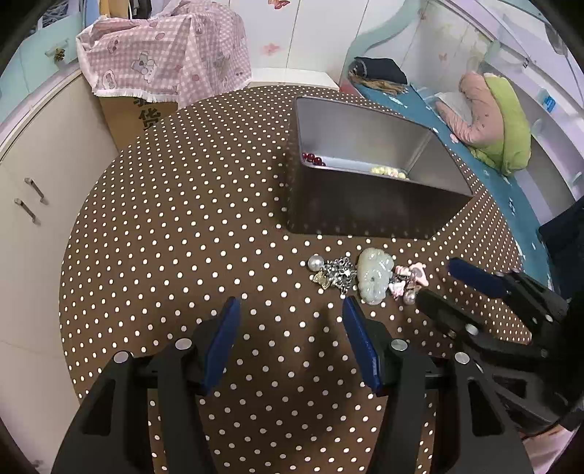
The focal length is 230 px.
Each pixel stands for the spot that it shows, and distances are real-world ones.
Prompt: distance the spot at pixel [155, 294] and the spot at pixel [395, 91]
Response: 156.1 cm

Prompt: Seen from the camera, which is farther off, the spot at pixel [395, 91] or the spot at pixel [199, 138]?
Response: the spot at pixel [395, 91]

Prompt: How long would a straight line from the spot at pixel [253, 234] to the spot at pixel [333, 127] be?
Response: 12.4 cm

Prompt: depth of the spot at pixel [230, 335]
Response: 9.7 cm

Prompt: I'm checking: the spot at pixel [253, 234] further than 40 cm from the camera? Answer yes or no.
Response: no

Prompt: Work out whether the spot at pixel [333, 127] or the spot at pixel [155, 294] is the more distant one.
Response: the spot at pixel [333, 127]

